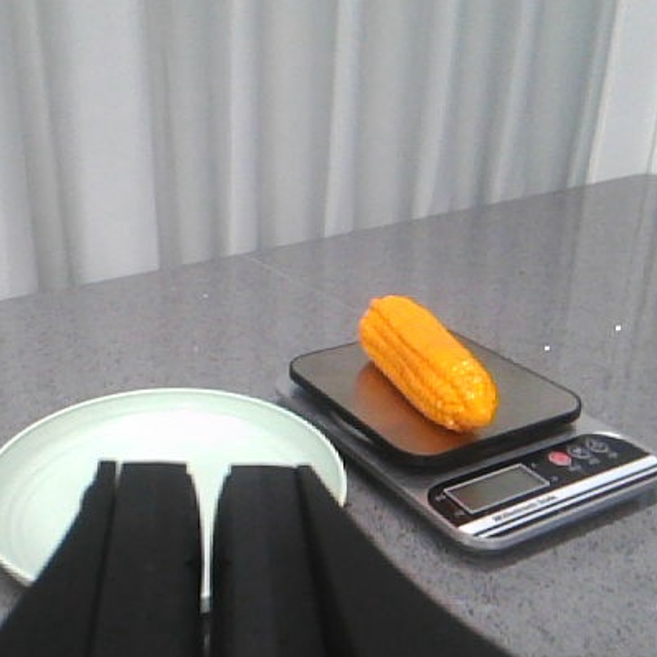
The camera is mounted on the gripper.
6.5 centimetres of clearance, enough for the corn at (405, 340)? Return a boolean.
true
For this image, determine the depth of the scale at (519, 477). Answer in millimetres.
approximately 436 millimetres
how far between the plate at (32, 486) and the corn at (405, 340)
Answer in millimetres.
approximately 234 millimetres
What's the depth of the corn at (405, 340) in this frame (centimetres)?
approximately 48.1 centimetres
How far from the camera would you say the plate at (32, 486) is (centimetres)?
approximately 46.5 centimetres
